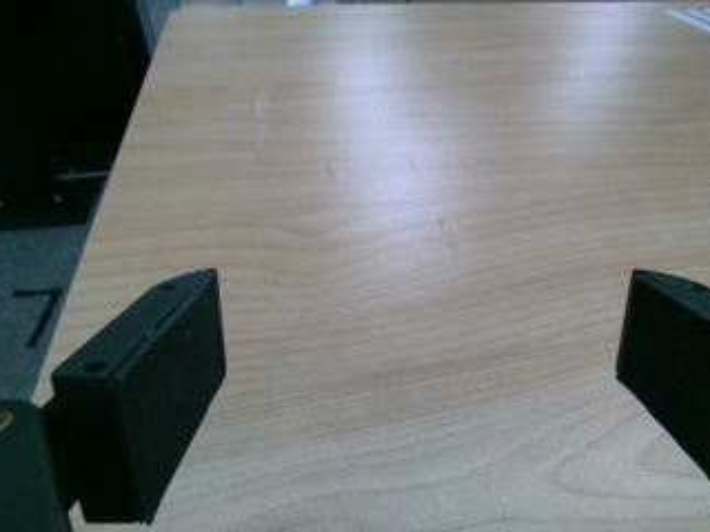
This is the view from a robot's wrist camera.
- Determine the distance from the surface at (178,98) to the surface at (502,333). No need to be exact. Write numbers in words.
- Ten inches.
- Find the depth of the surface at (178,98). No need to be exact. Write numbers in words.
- Twelve inches.
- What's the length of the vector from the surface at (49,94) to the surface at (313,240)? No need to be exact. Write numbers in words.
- Fifty-one inches.
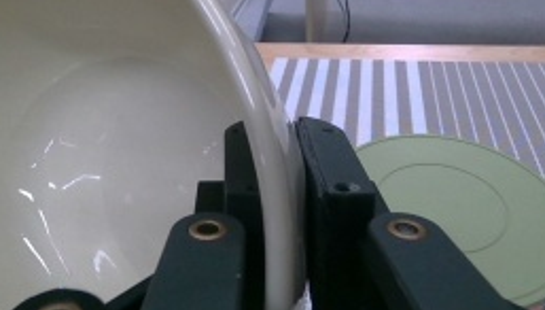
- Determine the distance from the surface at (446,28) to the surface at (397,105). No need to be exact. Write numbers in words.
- Seventy-one inches.
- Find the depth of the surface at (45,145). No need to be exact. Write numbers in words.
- Seven inches.
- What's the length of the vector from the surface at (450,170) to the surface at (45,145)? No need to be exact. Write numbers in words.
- Eleven inches.
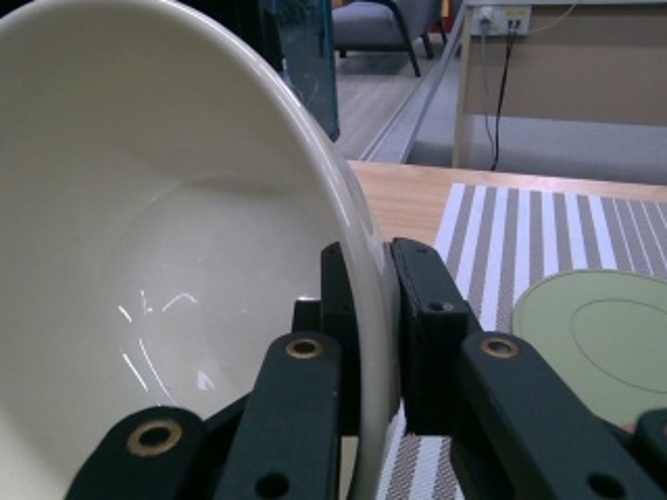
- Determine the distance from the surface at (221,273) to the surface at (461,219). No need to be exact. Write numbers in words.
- Thirteen inches.
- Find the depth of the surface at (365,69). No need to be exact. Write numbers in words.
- One hundred thirty-five inches.
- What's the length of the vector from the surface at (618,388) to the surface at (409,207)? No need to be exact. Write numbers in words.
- Ten inches.
